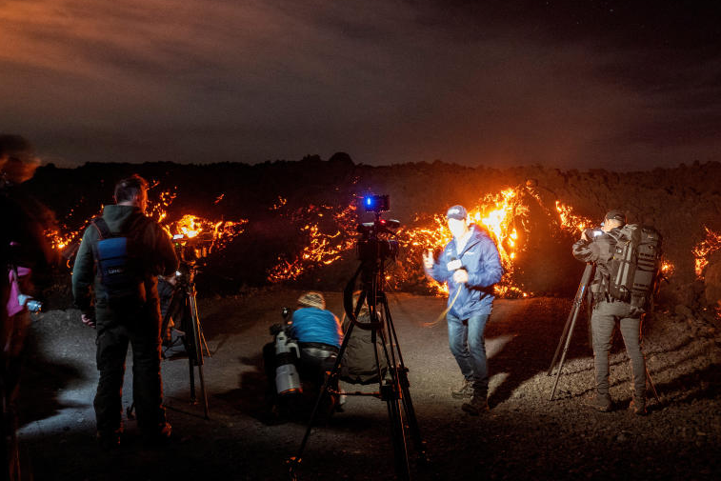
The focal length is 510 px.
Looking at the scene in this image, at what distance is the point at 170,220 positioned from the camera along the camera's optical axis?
17226mm

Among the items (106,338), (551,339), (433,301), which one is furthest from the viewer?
(433,301)

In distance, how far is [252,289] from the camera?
1393 cm

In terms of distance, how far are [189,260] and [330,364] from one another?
178cm

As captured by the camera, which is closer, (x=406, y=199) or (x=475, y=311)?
(x=475, y=311)

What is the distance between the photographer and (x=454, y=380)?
685 centimetres

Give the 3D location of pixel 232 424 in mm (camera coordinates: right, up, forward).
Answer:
(-1260, -1821, 5217)

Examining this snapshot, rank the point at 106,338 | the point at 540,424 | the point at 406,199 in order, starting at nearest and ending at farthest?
the point at 106,338 < the point at 540,424 < the point at 406,199

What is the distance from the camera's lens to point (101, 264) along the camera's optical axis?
431 centimetres

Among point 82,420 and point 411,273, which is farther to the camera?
point 411,273

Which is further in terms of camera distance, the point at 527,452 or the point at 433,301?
the point at 433,301

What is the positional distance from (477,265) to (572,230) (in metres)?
9.40

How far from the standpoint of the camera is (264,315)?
10.7 metres

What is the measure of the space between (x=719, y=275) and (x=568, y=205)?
4035mm

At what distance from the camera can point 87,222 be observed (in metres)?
17.9

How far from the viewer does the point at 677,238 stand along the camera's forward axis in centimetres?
1234

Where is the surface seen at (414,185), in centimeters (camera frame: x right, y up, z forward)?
(171, 174, 1593)

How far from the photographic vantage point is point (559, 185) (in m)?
14.3

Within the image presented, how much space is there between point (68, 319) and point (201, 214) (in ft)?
27.6

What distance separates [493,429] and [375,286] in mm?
2236

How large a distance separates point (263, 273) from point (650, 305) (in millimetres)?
12123

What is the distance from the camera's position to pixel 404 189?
16.0 meters

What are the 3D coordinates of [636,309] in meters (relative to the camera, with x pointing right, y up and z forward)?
(2.82, -0.70, 5.10)
